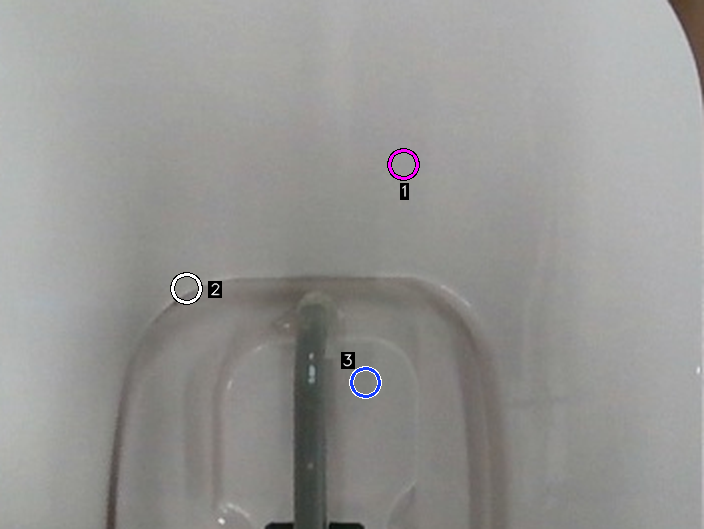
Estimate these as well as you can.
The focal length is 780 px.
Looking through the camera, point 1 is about 19.3 centimeters away.
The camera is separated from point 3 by 19.4 centimeters.
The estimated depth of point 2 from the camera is 18.2 centimeters.
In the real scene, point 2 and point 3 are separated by 5.0 centimeters, point to point.
